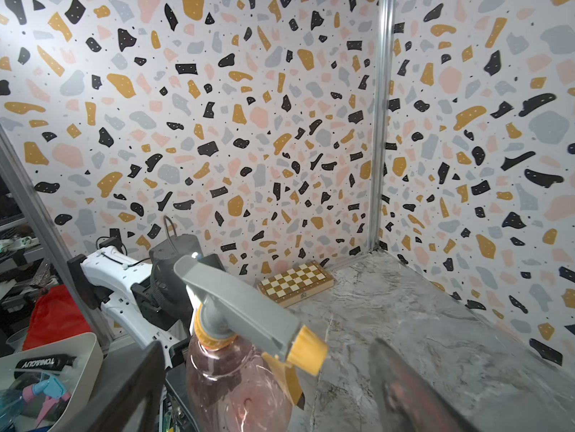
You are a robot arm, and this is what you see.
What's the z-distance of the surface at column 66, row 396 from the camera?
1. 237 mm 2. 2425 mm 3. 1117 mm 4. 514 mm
4
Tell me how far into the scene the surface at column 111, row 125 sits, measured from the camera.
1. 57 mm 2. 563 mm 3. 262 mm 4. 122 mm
2
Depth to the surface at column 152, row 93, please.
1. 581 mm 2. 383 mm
1
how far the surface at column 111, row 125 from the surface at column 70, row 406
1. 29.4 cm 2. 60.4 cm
2
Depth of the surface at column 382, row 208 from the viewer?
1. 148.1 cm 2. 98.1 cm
2
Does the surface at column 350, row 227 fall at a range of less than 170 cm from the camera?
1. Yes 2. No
1
